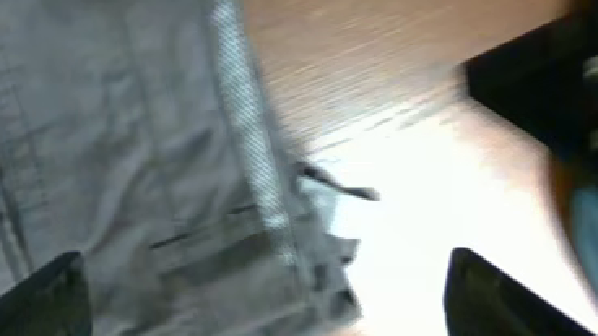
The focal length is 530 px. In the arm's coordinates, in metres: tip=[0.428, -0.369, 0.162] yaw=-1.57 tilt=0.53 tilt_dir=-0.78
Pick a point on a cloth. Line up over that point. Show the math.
Cloth: at (12, 117)
Going straight down, the gripper lands at: (132, 132)
Error right in the image ≈ -0.052 m
Error up in the image ≈ 0.010 m
Image right, in the arm's axes = (cos(yaw), sin(yaw)) = (cos(-1.57), sin(-1.57)) = (0.001, -1.000)
Image up, in the arm's axes = (-sin(yaw), cos(yaw)) = (1.000, 0.001)
Move = error right × image right + error up × image up = -0.052 × (0.001, -1.000) + 0.010 × (1.000, 0.001) = (0.010, 0.052) m
New position = tip + move = (0.428, -0.369) + (0.010, 0.052) = (0.438, -0.317) m
Distance to move = √(0.010² + 0.052²) = 0.053 m
Lined up before the move (within 0.02 m)? 0.053 ≥ 0.02, so no
